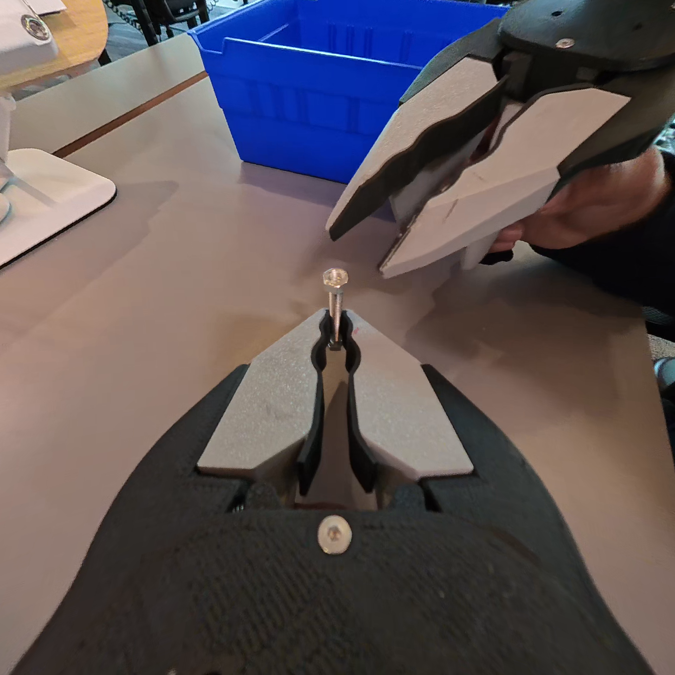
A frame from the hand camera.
camera-to-spot at x=321, y=353 distance: 11 cm
the blue bin at pixel x=310, y=120 range from camera: 26 cm
the grey table at pixel x=146, y=292 depth from viewpoint: 22 cm
more remote of the spot at x=44, y=301 and the hex nut at pixel x=335, y=279: the spot at x=44, y=301
camera range to the spot at x=349, y=151: 27 cm
the blue bin at pixel x=310, y=120 → the grey table at pixel x=146, y=292 length: 21 cm
camera range to the spot at x=192, y=179: 30 cm
the spot at x=558, y=34 camera range: 11 cm
